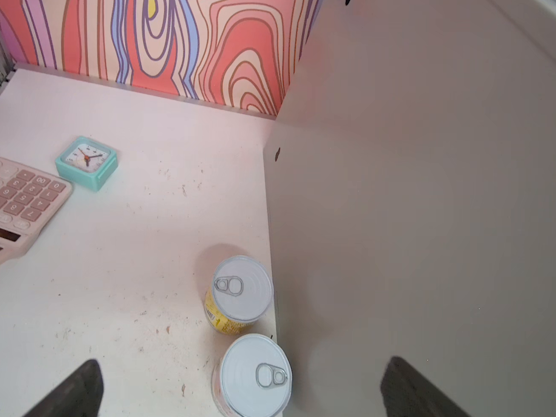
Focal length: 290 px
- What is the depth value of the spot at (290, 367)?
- Looks like 12.9 inches.
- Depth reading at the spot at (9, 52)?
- Its depth is about 18.4 inches.
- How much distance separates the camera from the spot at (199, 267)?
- Close to 15.1 inches.
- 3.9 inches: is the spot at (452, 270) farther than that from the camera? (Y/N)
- Y
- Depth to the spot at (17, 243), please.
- Roughly 11.4 inches from the viewpoint.
